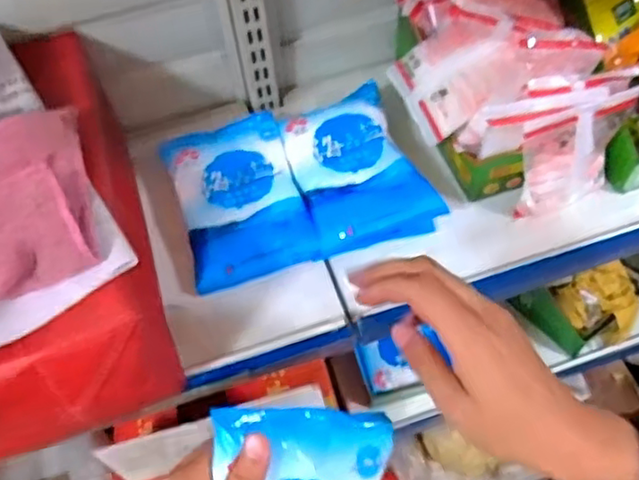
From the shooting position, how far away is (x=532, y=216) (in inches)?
23.16

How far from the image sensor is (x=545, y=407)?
348 mm

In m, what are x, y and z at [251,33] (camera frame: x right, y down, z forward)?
(-0.066, -0.198, 0.611)

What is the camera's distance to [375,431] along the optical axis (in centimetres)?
39.4

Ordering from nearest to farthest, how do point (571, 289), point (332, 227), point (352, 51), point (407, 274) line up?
point (407, 274), point (332, 227), point (352, 51), point (571, 289)

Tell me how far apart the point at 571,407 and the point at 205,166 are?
0.385 metres

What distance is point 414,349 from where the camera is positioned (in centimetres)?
37.8

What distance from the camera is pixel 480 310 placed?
0.359m

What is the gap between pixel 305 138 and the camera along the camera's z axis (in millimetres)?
609

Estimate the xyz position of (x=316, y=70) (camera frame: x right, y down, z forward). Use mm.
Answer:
(-3, -185, 694)

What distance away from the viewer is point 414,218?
573 mm

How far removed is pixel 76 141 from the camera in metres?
0.470

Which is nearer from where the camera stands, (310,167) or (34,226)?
(34,226)

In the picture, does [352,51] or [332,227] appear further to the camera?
[352,51]

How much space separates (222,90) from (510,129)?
0.316 metres

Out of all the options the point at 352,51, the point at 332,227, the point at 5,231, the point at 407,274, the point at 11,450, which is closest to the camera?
the point at 407,274

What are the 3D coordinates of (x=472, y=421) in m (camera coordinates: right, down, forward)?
(0.084, 0.099, 0.349)

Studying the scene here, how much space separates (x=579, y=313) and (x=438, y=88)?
17.76 inches

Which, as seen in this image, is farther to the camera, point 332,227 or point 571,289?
point 571,289

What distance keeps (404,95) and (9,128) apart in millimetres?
345

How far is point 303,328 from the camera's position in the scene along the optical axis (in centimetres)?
56.2

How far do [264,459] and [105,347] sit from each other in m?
0.138

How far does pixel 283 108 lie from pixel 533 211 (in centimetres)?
28.7
